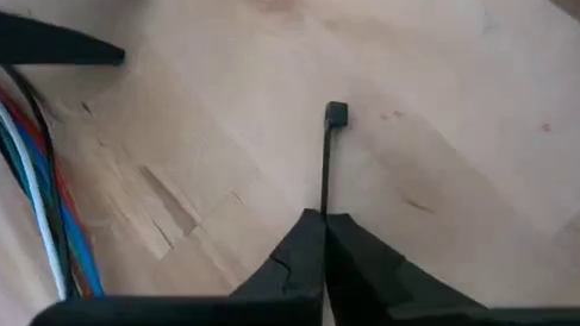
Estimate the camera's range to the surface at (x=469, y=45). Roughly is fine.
roughly 9 centimeters
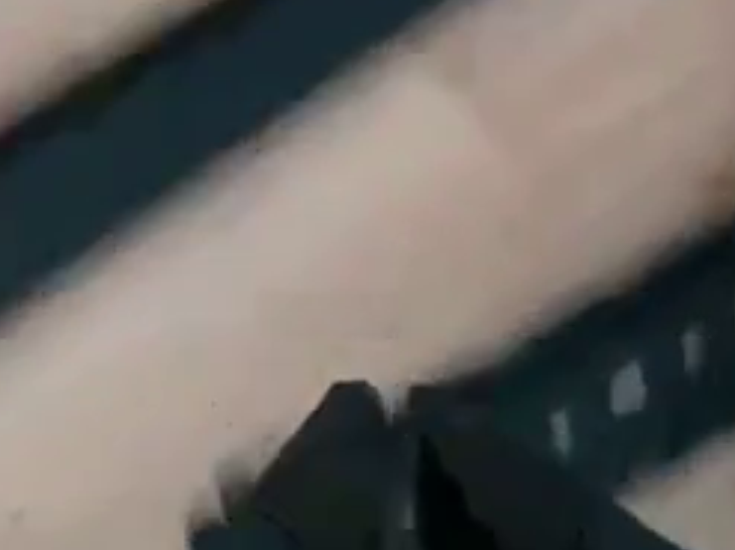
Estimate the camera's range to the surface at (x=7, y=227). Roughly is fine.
roughly 27 centimeters
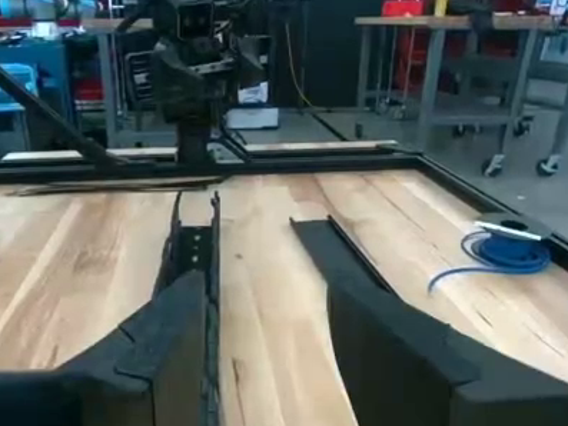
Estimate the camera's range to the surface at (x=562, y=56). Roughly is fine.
roughly 313 centimeters
